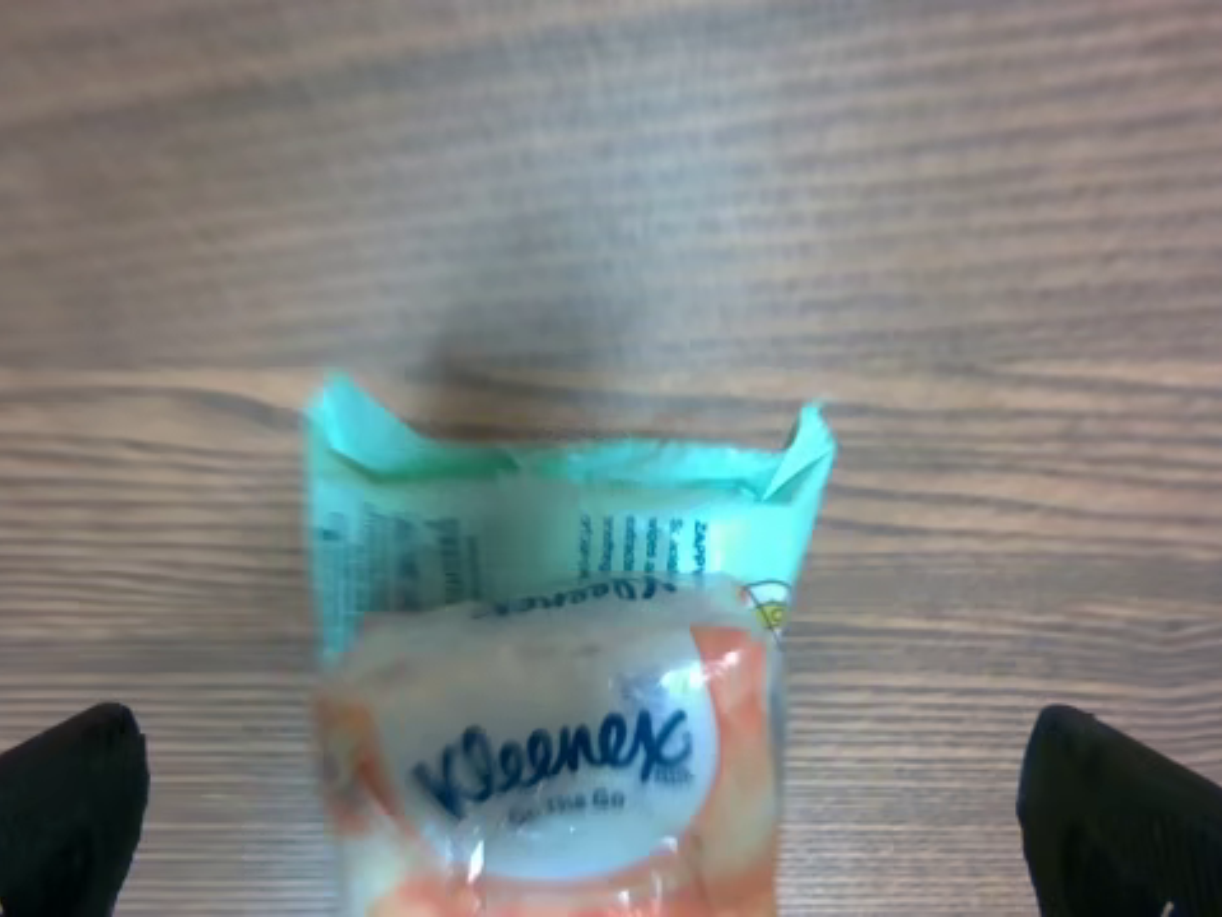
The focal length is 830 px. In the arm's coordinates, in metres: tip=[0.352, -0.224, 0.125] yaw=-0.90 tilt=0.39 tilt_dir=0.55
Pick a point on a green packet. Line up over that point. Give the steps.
Green packet: pixel (451, 523)
Going straight down, the gripper lands at: (563, 754)
Offset right in the image ≈ -0.014 m
Offset up in the image ≈ 0.024 m
Image right, in the arm's axes = (cos(yaw), sin(yaw)) = (cos(-0.90), sin(-0.90)) = (0.622, -0.783)
Image up, in the arm's axes = (-sin(yaw), cos(yaw)) = (0.783, 0.622)
Move = offset right × image right + offset up × image up = -0.014 × (0.622, -0.783) + 0.024 × (0.783, 0.622) = (0.010, 0.026) m
Goal = tip + move = (0.352, -0.224) + (0.010, 0.026) = (0.362, -0.198) m
Length of the move = √(0.010² + 0.026²) = 0.028 m
Lined up to begin with (within 0.02 m)? 0.028 ≥ 0.02, so no
